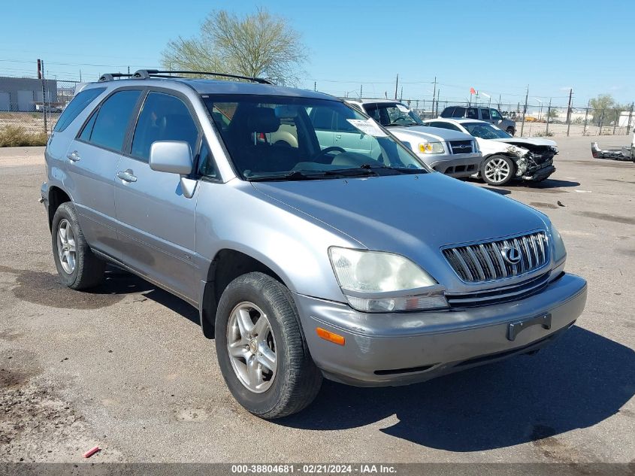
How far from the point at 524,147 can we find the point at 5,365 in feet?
40.3

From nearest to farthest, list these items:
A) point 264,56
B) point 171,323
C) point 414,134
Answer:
point 171,323 → point 414,134 → point 264,56

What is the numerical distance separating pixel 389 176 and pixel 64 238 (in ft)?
10.2

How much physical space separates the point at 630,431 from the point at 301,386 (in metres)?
1.86

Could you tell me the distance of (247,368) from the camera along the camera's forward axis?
354 centimetres

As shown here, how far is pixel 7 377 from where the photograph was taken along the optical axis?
12.8 feet

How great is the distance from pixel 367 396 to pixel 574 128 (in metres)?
59.3

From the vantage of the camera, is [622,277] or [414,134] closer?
[622,277]

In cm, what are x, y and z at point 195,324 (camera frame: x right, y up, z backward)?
(-95, -67, -490)

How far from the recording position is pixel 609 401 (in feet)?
12.5

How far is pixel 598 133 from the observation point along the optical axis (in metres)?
47.2

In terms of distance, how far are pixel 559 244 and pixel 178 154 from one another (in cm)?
235

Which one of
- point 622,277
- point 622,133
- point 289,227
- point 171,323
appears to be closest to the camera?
point 289,227

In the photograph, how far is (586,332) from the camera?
4898mm

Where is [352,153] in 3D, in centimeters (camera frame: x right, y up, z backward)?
(24, 59, -441)

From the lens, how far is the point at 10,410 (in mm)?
3496

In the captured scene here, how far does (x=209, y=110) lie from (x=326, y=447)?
222 cm

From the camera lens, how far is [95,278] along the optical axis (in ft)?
17.9

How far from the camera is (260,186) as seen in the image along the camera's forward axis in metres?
3.62

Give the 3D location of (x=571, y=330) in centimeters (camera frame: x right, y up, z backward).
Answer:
(200, -73, -496)

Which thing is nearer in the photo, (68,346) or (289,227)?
(289,227)

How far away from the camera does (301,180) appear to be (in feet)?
12.5

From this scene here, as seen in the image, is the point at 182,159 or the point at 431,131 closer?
the point at 182,159
